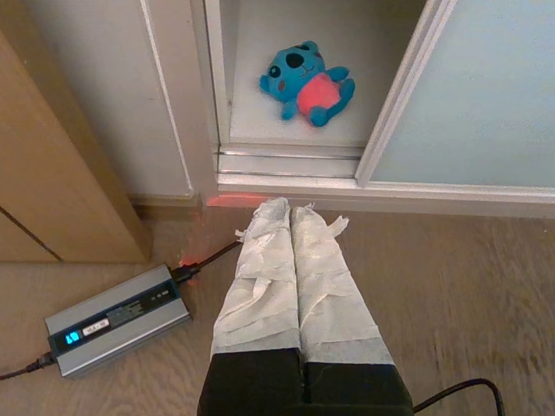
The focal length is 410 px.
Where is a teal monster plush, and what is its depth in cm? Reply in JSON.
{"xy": [314, 91], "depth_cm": 75.4}
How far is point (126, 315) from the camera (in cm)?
68.0
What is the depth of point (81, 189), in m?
0.52
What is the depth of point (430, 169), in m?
0.72
